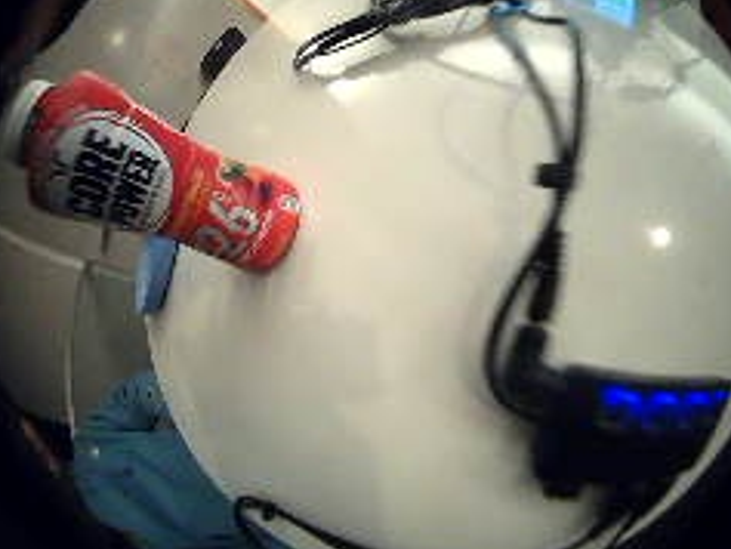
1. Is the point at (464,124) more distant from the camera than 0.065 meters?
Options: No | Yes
Yes
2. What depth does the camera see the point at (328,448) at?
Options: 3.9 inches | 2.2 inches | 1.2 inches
3.9 inches
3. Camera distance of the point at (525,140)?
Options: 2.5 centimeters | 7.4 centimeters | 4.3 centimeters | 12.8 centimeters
7.4 centimeters
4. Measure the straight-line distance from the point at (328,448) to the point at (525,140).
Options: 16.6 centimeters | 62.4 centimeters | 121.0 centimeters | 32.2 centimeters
16.6 centimeters
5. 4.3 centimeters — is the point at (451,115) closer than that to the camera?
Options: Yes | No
No
